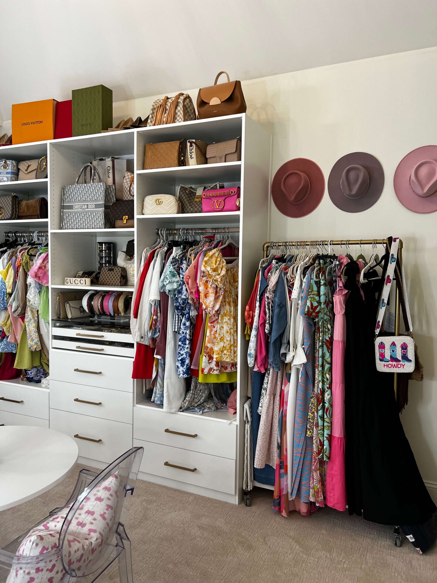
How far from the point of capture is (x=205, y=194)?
263cm

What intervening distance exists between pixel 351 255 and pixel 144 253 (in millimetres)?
1306

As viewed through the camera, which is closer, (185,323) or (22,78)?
(185,323)

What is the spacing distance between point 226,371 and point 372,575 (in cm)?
122

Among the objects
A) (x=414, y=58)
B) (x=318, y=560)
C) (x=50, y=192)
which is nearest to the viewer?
(x=318, y=560)

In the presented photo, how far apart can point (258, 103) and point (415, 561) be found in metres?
2.79

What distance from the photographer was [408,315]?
222 centimetres

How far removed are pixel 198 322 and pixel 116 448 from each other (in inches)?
43.0

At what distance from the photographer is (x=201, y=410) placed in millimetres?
2689

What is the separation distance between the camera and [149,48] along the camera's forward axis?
288 cm

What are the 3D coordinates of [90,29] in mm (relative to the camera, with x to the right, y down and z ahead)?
(-855, -1748, 2867)

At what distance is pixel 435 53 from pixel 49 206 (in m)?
2.62

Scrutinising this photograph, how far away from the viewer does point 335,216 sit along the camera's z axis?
2.71m

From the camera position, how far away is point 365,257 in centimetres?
264

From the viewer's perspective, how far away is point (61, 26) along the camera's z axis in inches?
114

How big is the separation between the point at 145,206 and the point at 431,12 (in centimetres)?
193

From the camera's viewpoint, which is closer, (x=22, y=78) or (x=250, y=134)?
(x=250, y=134)

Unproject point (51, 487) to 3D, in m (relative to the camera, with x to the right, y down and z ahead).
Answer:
(-0.55, 0.65, 1.41)

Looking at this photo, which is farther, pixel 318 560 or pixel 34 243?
pixel 34 243

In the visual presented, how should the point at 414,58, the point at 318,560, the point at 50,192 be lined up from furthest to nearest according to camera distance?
1. the point at 50,192
2. the point at 414,58
3. the point at 318,560

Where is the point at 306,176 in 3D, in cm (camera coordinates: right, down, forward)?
(56, -73, 274)

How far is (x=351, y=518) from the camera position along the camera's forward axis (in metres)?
2.42

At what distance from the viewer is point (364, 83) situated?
2.60m
